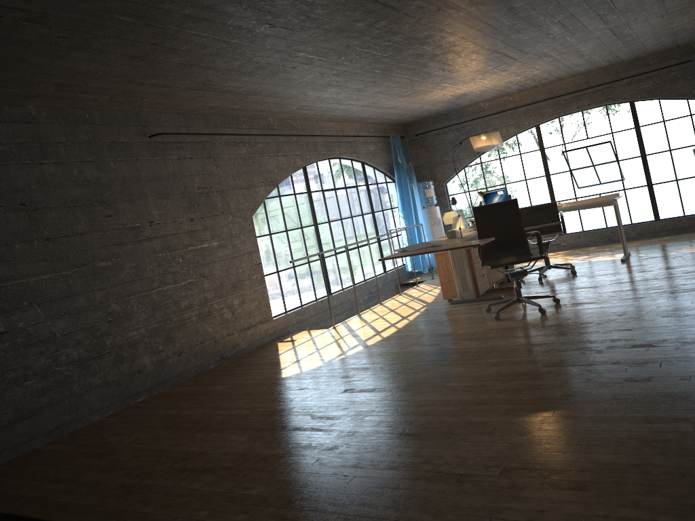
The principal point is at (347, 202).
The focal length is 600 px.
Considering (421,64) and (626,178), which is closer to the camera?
(421,64)

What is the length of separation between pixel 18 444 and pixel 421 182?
7.05 metres

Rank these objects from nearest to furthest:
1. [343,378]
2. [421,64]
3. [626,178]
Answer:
[343,378] < [421,64] < [626,178]

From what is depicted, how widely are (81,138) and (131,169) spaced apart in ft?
1.71

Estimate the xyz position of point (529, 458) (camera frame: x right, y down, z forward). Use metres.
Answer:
(0.78, 1.09, 2.56)

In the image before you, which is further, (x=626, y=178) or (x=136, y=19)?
(x=626, y=178)

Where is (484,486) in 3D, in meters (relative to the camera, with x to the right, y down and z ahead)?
(0.55, 1.14, 2.40)

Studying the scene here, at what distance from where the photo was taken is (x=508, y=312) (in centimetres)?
554

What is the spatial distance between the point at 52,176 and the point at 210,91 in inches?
59.1

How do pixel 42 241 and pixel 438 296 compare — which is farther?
pixel 438 296

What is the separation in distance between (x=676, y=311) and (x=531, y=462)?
2.52 m

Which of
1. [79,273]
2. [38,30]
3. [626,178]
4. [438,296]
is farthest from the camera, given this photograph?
[626,178]

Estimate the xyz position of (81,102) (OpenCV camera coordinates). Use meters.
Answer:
(-2.17, -0.81, 4.89)

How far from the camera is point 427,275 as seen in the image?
9.46m

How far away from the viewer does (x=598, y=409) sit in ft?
9.59

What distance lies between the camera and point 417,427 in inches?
125

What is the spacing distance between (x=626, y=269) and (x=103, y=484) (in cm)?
544

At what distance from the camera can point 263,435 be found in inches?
140

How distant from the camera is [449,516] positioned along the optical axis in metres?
2.23

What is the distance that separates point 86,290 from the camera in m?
4.82

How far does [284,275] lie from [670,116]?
2384 cm

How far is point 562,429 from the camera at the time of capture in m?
2.78

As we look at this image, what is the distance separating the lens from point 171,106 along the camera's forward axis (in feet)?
18.5
